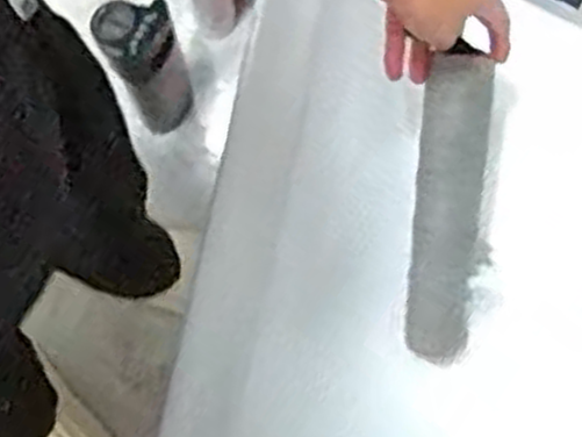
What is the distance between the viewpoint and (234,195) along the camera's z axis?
0.820 meters

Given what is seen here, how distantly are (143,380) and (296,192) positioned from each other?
708mm

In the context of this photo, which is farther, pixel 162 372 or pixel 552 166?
pixel 162 372

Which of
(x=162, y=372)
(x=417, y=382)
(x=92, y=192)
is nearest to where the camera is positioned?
(x=417, y=382)

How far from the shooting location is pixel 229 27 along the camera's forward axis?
154.6cm

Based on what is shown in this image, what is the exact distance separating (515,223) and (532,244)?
0.084 feet

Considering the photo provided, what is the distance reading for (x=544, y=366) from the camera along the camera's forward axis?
31.73 inches

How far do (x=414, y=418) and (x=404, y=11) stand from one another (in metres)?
0.353

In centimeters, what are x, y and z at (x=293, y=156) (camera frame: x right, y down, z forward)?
(0.2, -5.6, 83.1)

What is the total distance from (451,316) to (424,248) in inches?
3.04

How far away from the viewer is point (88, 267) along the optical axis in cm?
98.3

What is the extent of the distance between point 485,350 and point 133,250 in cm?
37.5

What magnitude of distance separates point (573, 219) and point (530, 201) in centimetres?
4.3

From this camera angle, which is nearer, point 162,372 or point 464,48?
point 464,48

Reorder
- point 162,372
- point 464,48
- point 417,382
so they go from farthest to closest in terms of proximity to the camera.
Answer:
point 162,372
point 417,382
point 464,48

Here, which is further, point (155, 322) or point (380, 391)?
point (155, 322)

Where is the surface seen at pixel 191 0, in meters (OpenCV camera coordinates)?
(-0.162, -0.355, 1.508)

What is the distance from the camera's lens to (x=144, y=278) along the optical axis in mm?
984

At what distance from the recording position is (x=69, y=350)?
1436 millimetres

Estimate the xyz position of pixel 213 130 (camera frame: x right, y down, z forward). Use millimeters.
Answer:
(-132, -149, 1569)

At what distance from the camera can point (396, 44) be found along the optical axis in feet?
2.405

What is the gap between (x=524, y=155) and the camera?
34.37 inches

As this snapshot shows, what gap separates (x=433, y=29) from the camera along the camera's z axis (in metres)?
0.654
